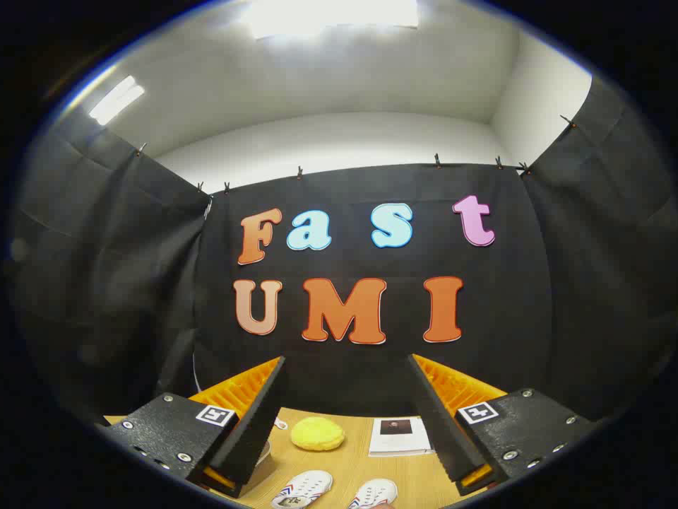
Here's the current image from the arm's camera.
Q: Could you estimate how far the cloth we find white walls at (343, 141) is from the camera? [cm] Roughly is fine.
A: 212
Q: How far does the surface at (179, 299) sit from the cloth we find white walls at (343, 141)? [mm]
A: 2148
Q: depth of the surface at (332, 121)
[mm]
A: 2286
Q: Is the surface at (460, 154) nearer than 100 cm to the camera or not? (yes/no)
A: No.
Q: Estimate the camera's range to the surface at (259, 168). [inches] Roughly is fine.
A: 85
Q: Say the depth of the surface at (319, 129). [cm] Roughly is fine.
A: 226
